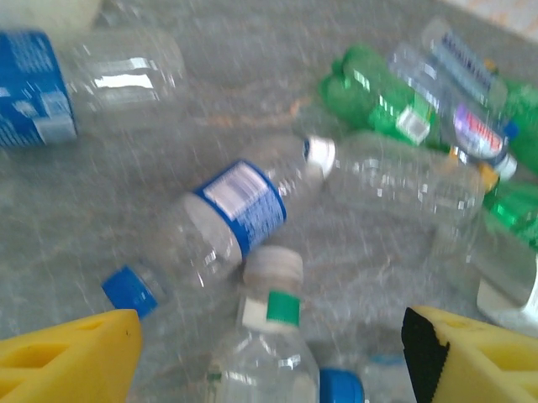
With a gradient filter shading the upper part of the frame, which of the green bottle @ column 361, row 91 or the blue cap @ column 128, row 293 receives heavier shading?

the green bottle

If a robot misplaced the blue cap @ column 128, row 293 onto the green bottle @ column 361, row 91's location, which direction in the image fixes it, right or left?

left

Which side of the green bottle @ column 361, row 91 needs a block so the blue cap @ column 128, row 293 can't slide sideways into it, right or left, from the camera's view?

left

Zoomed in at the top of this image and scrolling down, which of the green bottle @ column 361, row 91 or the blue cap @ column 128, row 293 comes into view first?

the green bottle

